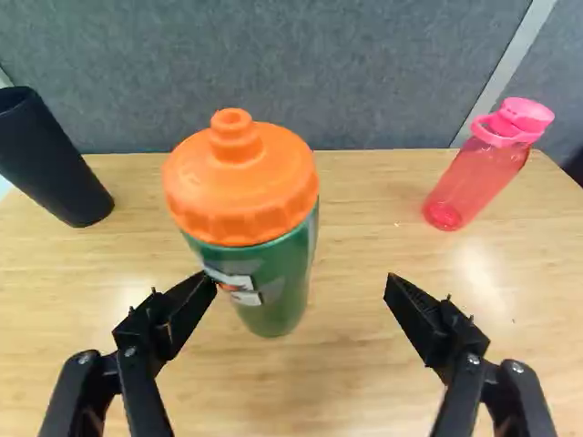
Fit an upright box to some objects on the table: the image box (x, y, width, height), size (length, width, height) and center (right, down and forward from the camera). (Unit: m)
1. green orange water bottle: [163, 108, 156, 229], [0.057, 0.050, 0.212], [-0.019, 0.040, 0.156] m

